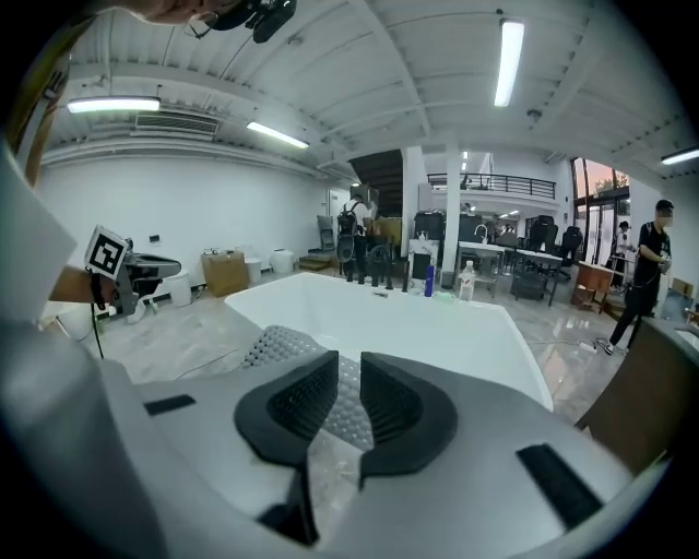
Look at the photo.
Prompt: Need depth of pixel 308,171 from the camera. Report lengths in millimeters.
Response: 3755 millimeters, roughly.

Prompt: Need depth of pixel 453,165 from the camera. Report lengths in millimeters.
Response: 2210 millimeters, roughly.

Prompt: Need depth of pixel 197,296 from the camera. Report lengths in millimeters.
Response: 2147 millimeters, roughly.

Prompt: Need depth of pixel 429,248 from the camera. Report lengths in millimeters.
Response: 2336 millimeters, roughly.

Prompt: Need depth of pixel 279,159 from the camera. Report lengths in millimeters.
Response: 3052 millimeters, roughly.

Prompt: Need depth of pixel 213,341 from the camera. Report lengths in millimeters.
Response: 1243 millimeters, roughly.

